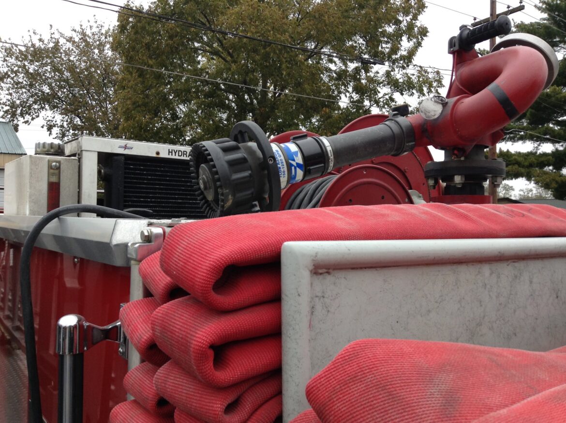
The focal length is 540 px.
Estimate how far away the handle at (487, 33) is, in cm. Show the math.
Opposite edges: (457, 42), (511, 24)
Physical size ≈ 13.6 cm
Size in pixels = √((511 − 457)² + (42 − 24)²) = 57 px
Depth = focal length × physical size / size in pixels = 540 × 13.6 / 57 = 128.8 cm
